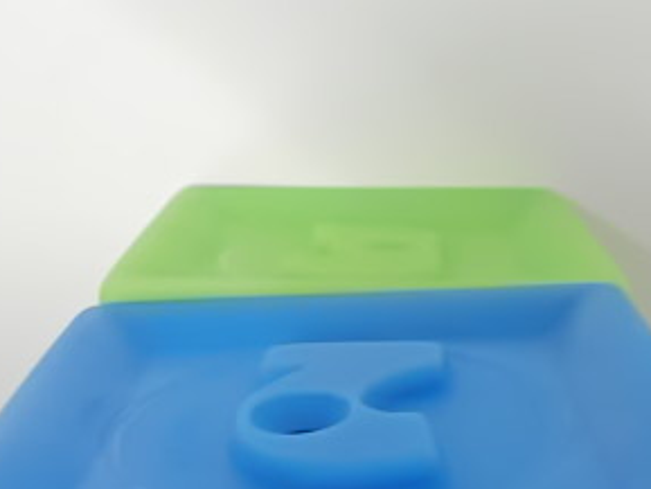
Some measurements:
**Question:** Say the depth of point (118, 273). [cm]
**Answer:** 11.8 centimetres

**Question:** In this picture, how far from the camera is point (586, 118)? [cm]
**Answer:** 15.8 centimetres

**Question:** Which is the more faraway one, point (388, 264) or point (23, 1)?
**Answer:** Point (23, 1)

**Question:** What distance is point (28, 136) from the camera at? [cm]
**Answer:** 16.2 centimetres

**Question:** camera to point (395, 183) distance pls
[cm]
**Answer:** 16.2 centimetres

